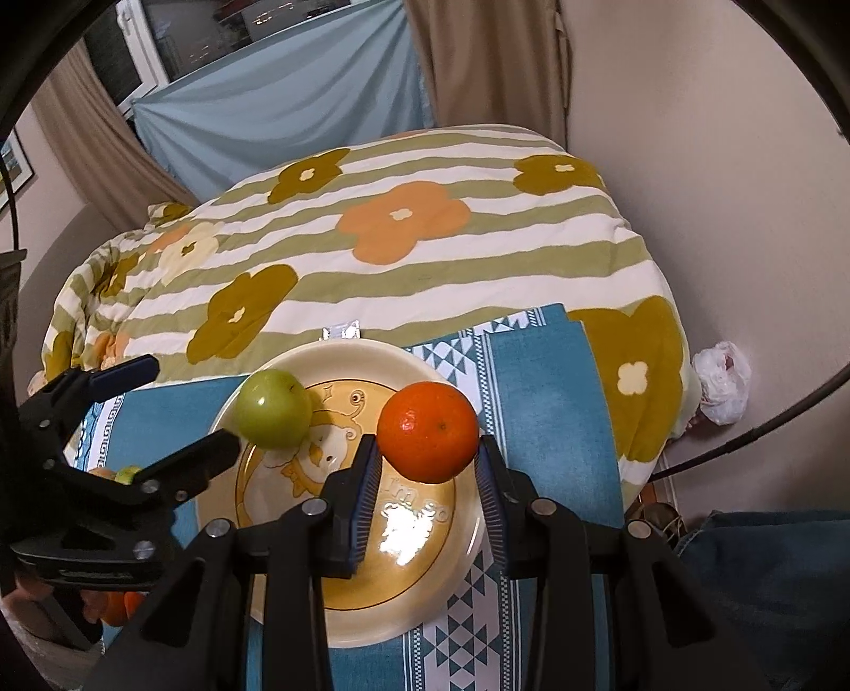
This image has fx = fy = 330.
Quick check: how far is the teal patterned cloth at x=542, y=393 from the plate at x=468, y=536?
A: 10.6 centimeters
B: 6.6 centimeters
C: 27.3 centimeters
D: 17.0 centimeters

A

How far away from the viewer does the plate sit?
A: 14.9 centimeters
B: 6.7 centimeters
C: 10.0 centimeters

A

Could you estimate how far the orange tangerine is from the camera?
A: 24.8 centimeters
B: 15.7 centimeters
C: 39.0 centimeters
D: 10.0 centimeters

D

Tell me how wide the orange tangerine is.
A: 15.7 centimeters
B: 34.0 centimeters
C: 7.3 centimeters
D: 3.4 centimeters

D

